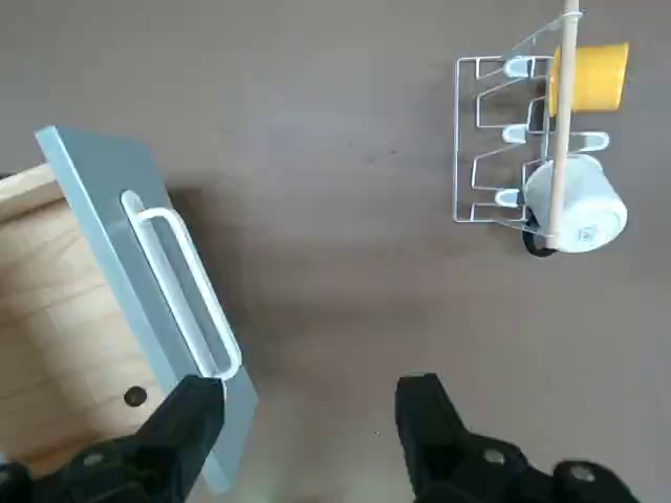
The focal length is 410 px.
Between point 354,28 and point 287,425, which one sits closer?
point 354,28

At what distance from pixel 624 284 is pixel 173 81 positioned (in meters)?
0.738

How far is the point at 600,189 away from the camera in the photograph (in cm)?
45.4

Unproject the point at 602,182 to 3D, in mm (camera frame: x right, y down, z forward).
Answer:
(304, -84, 464)

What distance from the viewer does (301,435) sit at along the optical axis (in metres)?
0.674

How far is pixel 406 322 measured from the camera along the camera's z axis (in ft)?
2.087

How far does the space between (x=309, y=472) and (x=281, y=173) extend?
500 mm

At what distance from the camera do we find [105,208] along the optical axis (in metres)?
0.310

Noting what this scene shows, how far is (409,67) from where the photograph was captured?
0.561 meters

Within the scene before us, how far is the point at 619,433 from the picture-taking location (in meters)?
0.679

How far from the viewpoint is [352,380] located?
655 mm

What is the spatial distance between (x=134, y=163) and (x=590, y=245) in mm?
510

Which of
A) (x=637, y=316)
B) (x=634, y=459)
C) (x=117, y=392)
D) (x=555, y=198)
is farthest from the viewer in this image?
(x=634, y=459)

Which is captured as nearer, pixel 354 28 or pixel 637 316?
pixel 354 28

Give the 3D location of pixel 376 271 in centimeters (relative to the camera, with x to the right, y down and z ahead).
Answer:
(5.8, 2.4, 61.9)

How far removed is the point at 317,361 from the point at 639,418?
21.58 inches

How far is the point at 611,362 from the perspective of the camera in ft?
2.147

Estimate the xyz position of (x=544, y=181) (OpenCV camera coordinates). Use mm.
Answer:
(249, -90, 488)

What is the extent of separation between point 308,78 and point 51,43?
1.152 ft

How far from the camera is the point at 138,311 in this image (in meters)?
0.310

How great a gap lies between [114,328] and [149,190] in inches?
6.91

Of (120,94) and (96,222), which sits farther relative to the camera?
(120,94)

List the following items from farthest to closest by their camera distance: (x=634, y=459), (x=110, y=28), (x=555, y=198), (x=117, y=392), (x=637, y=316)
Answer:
1. (x=634, y=459)
2. (x=637, y=316)
3. (x=110, y=28)
4. (x=117, y=392)
5. (x=555, y=198)
